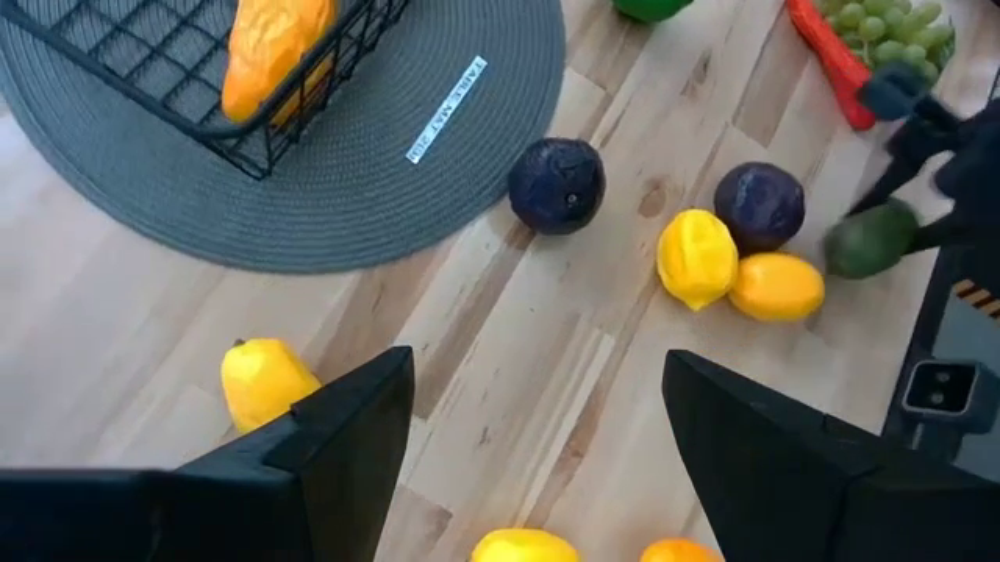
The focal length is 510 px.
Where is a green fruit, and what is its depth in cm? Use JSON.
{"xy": [866, 244], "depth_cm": 35.7}
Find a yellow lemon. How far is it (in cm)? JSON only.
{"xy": [696, 248], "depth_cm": 34.0}
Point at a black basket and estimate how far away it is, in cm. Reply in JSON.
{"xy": [147, 44], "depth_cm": 31.5}
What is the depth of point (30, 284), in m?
0.285
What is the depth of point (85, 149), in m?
0.302
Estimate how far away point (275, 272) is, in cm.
31.5
